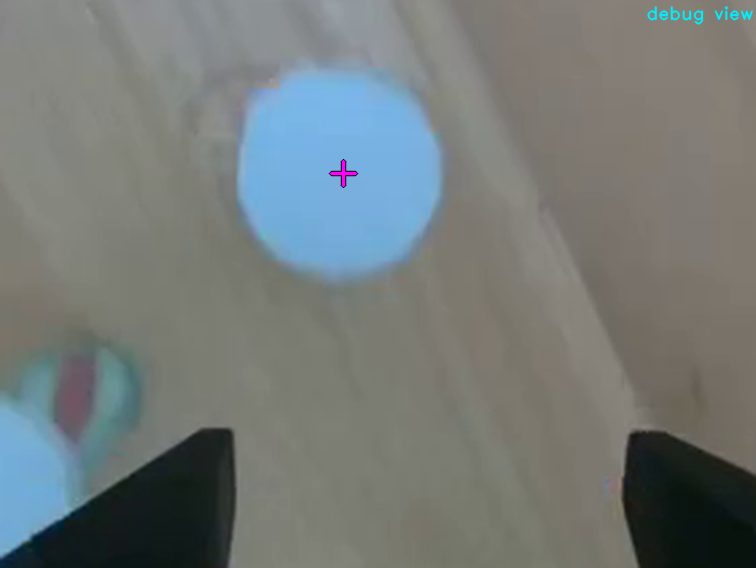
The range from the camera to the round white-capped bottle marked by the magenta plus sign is 0.109 m.
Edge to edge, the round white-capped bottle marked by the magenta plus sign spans 0.025 m.
